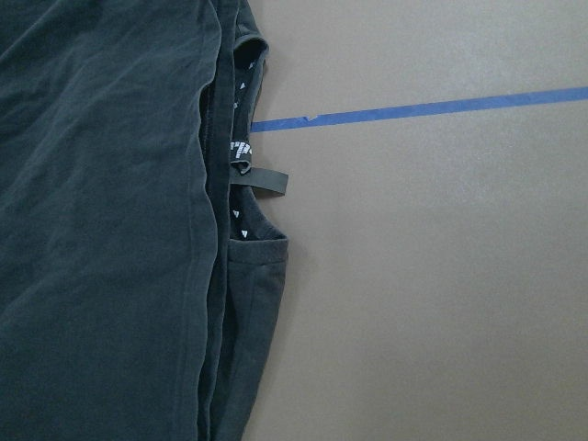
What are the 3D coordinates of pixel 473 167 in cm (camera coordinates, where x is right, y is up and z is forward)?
(11.9, 3.4, 28.2)

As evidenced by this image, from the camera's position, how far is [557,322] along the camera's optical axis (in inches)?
9.28

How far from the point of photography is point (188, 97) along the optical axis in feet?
1.146

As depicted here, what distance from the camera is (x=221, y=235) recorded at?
0.976ft

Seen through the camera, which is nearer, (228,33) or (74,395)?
(74,395)

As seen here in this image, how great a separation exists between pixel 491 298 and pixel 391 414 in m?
0.088

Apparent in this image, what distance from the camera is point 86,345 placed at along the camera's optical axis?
287 mm

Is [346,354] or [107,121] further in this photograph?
[107,121]

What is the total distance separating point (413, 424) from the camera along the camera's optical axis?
0.232 metres

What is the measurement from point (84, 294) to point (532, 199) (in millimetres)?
308

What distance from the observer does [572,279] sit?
24.2 cm

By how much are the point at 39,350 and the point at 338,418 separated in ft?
0.684

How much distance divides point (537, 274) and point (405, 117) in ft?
0.452

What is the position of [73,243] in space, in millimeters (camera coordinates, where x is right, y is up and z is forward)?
(-169, -19, 324)

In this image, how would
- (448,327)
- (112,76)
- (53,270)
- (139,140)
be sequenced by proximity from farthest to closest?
(112,76) > (139,140) > (53,270) > (448,327)

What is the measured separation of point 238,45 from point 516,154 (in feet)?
0.758

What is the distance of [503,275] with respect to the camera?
0.826 feet

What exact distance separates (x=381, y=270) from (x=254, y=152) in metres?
0.134

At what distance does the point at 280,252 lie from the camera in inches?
10.90

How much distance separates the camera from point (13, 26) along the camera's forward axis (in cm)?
44.6

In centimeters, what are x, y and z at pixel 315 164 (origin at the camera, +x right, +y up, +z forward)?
(1.5, 4.0, 31.2)

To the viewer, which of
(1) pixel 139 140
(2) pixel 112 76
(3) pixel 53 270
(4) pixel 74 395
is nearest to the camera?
(4) pixel 74 395

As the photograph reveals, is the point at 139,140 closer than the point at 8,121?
Yes
